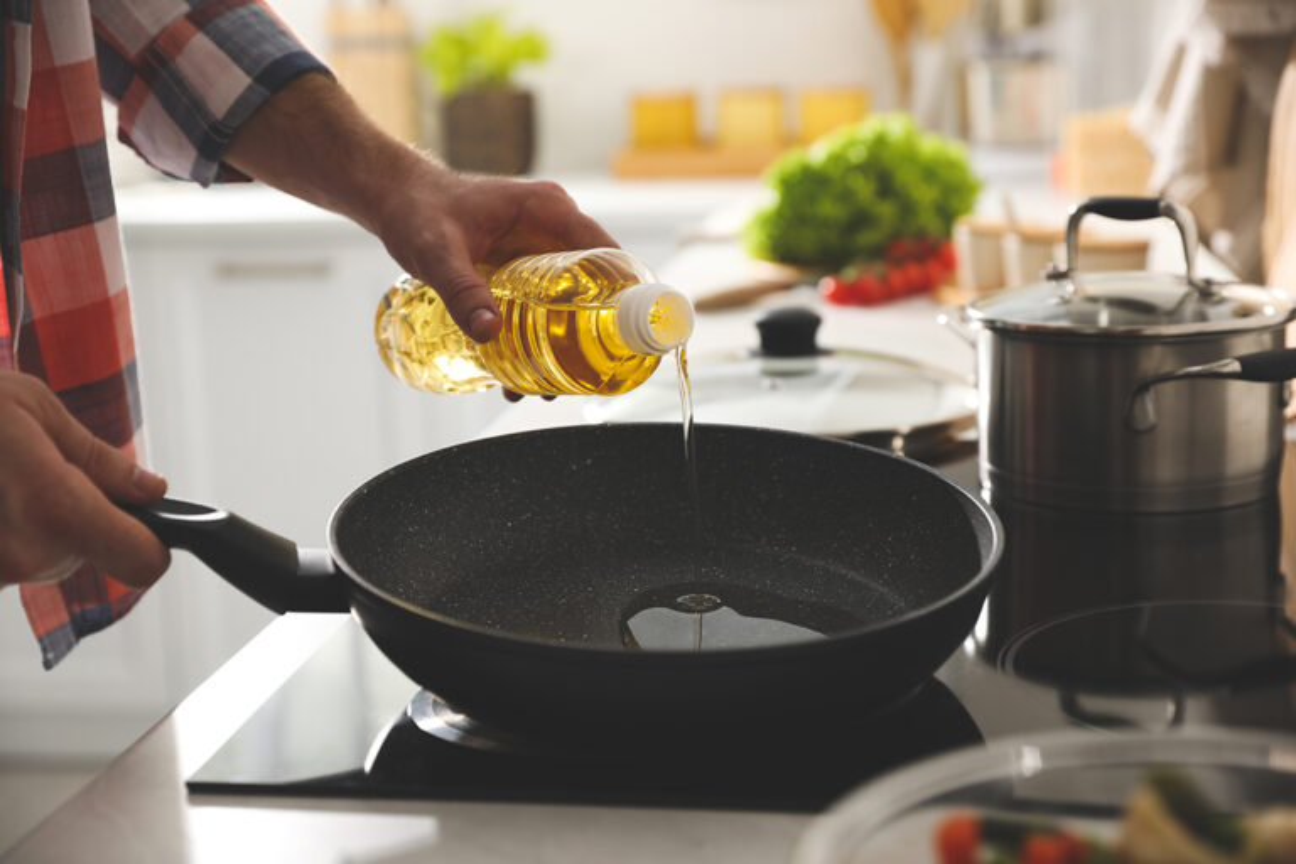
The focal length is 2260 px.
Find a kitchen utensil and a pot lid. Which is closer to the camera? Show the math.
Kitchen utensil: pixel (640, 572), depth ≈ 104.6 cm
Pot lid: pixel (807, 390), depth ≈ 128.8 cm
Depths: 104.6 < 128.8
Answer: kitchen utensil
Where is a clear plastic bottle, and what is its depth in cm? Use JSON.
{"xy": [540, 329], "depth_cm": 109.4}
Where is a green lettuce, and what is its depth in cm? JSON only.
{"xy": [861, 194], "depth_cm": 199.4}
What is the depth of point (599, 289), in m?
1.066
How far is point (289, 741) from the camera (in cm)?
90.0
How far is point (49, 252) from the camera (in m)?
1.277
